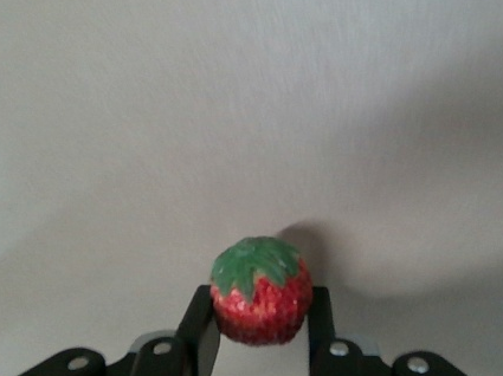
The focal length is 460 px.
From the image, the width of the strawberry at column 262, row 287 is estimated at 3.2 centimetres.
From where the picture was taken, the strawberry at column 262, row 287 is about 13.8 centimetres away.
